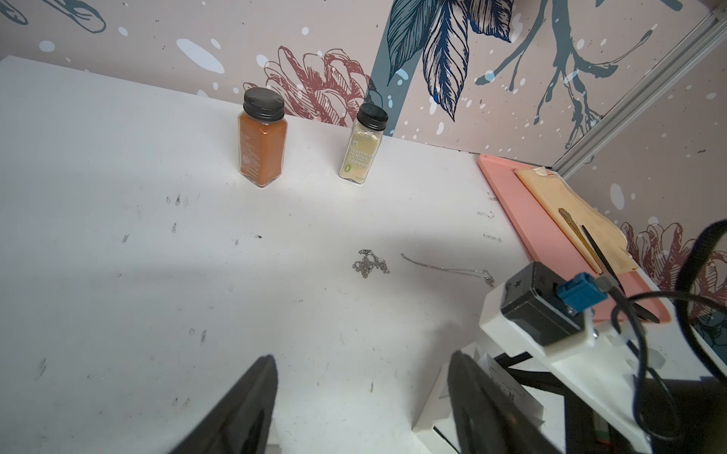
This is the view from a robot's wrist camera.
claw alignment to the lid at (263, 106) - left: 11 cm; up: 7 cm
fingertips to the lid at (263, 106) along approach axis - 23 cm
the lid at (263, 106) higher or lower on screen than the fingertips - higher
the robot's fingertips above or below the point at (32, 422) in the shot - above
